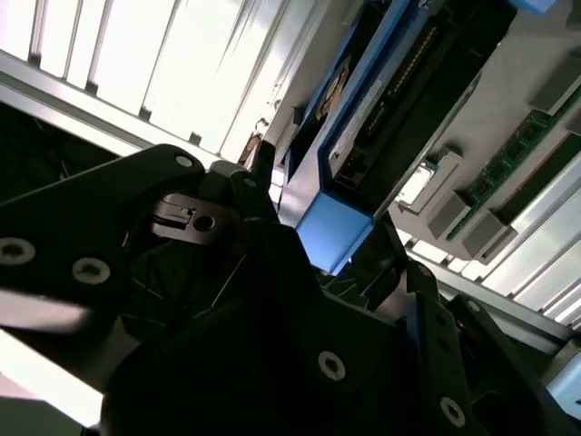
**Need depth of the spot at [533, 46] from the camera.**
about 228 mm

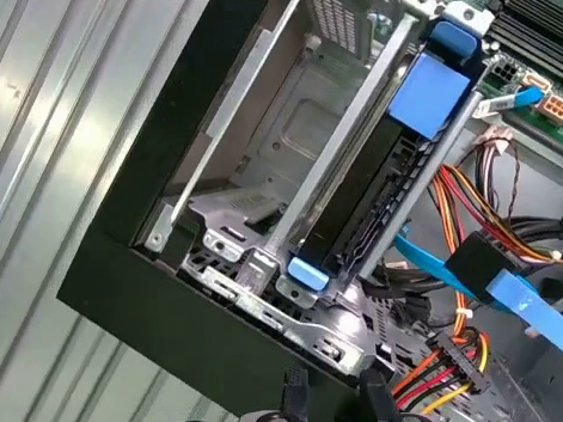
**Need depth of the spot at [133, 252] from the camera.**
about 184 mm

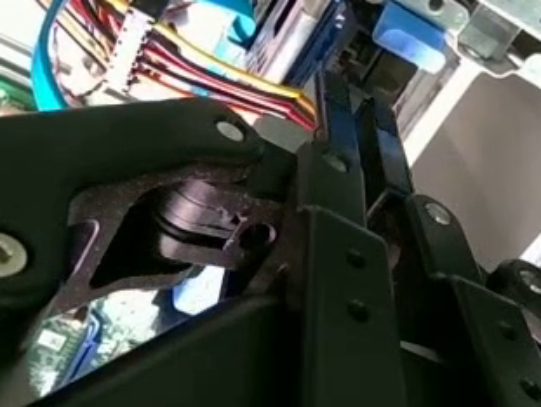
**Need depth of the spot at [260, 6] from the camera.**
about 238 mm

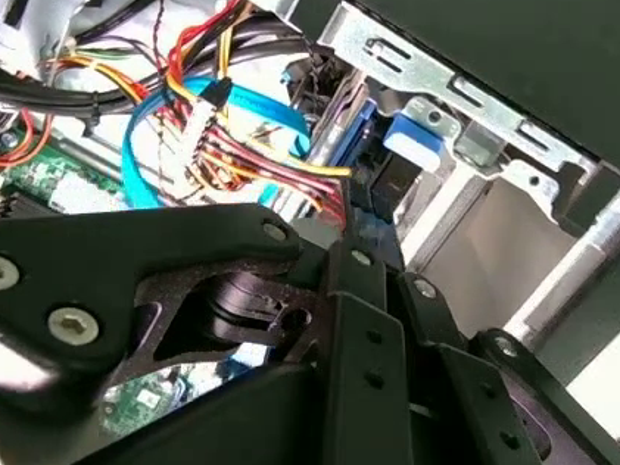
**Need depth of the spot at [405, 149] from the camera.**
about 168 mm

